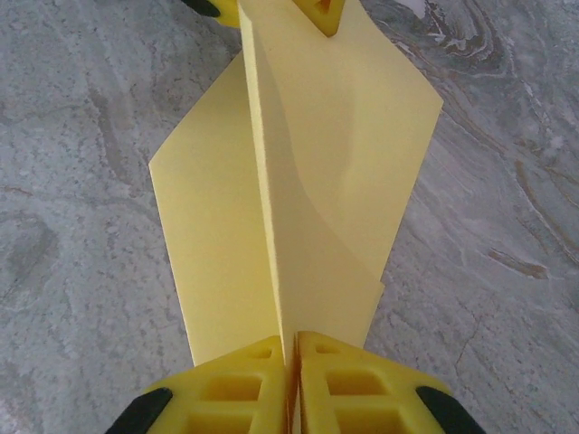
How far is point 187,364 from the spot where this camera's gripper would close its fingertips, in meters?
0.036

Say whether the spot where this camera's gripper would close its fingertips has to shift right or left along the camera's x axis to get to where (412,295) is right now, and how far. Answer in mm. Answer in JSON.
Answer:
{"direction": "right", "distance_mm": 42}

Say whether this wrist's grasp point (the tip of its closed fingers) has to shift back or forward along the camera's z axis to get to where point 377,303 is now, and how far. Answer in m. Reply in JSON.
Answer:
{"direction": "forward", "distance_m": 0.029}

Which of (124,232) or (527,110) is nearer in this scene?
(124,232)

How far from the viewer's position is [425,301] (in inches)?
4.93

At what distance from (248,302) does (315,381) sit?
5.3 cm

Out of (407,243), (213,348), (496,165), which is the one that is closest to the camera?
(213,348)

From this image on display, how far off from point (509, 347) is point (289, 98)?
115mm

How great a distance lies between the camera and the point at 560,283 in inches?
5.34

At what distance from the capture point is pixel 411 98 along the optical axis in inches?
6.14

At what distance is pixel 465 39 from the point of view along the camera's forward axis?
0.609ft

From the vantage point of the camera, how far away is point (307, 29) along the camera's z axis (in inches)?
4.25

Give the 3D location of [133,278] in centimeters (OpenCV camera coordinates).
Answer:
(-5.1, 2.0, 11.4)

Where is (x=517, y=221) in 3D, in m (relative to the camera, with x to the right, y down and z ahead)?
(0.093, 0.002, 0.144)

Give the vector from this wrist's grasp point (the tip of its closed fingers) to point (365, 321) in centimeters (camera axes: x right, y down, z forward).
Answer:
(2.4, 0.0, 2.6)

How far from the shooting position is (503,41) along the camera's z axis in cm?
19.0

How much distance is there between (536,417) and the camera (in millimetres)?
115

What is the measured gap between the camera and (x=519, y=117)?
0.168m

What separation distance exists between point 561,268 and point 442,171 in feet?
0.194

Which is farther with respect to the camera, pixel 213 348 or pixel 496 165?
pixel 496 165

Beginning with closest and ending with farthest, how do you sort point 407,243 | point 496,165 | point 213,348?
point 213,348, point 407,243, point 496,165

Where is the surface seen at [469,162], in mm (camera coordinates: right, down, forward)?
(78, -24, 153)

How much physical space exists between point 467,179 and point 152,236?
0.128 m

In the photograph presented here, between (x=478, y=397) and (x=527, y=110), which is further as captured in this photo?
(x=527, y=110)

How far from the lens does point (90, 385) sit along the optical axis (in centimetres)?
10.1

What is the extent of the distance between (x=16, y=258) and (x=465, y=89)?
19.7 centimetres

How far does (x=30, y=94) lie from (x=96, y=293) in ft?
0.283
